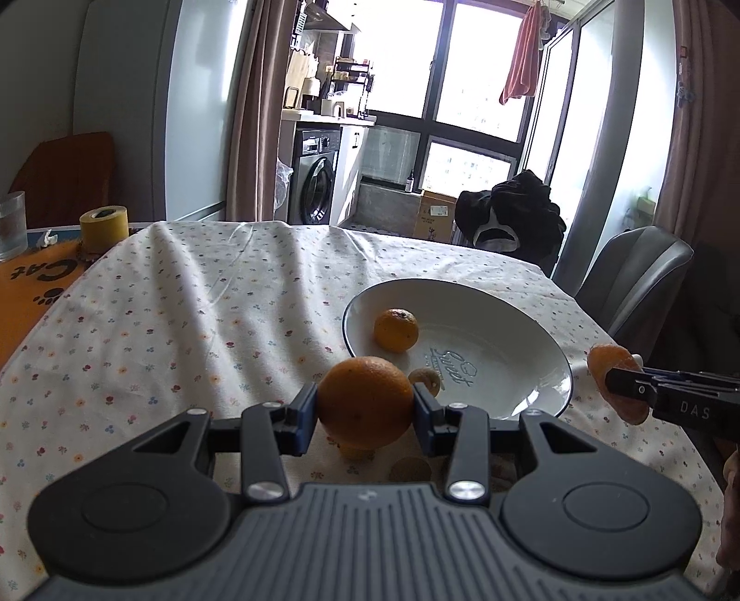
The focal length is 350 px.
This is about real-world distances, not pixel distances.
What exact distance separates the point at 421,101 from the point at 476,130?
0.518 meters

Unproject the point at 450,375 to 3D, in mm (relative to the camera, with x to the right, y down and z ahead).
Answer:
(74, 59, 290)

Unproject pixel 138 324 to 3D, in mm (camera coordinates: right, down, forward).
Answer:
(-216, 15, 276)

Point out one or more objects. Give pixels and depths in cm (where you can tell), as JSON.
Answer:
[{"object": "white plate", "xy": [504, 319], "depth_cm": 34.5}, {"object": "yellow tape roll", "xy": [103, 224], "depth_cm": 37.4}, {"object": "glass", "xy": [10, 224]}, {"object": "flowered tablecloth", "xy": [185, 315], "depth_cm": 29.0}]

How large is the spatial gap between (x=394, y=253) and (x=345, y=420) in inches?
16.70

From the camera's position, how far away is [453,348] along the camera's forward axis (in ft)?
1.065

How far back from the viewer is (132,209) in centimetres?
85.2

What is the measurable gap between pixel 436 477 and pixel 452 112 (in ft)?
9.488

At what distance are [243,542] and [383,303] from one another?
29.2 centimetres

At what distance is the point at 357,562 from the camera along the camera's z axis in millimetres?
42

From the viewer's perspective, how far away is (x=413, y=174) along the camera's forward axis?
9.165 feet

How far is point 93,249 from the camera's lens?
0.378m

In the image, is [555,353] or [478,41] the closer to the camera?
[555,353]

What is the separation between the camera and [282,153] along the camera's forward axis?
1.519m

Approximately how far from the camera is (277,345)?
0.295 m

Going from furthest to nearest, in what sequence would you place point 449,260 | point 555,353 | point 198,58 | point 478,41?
point 478,41 → point 198,58 → point 449,260 → point 555,353

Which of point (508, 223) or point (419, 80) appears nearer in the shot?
point (508, 223)

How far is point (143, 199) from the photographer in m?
0.837
